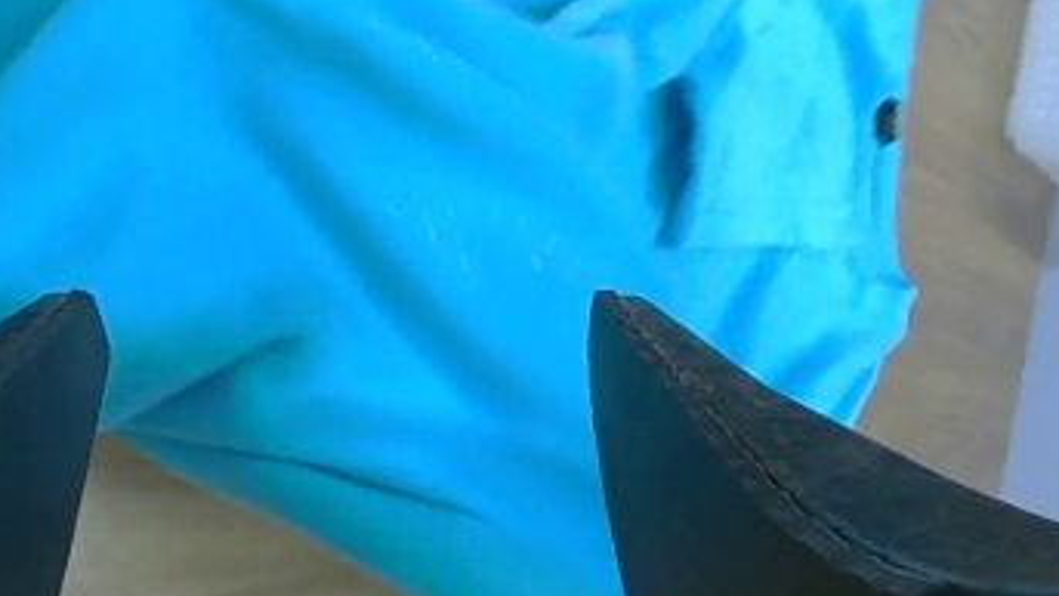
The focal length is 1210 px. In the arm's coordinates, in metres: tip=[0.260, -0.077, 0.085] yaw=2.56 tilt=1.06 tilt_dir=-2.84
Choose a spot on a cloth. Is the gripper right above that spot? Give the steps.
Cloth: pixel (344, 165)
Spot straight below the gripper: (86, 257)
Error right in the image ≈ 0.045 m
Error up in the image ≈ 0.010 m
Image right, in the arm's axes = (cos(yaw), sin(yaw)) = (cos(2.56), sin(2.56)) = (-0.836, 0.549)
Image up, in the arm's axes = (-sin(yaw), cos(yaw)) = (-0.549, -0.836)
Move = error right × image right + error up × image up = 0.045 × (-0.836, 0.549) + 0.010 × (-0.549, -0.836) = (-0.043, 0.016) m
Target = tip + move = (0.260, -0.077) + (-0.043, 0.016) = (0.217, -0.061) m
Length of the move = √((-0.043)² + 0.016²) = 0.046 m
Lined up (within 0.02 m)? 0.046 ≥ 0.02, so no
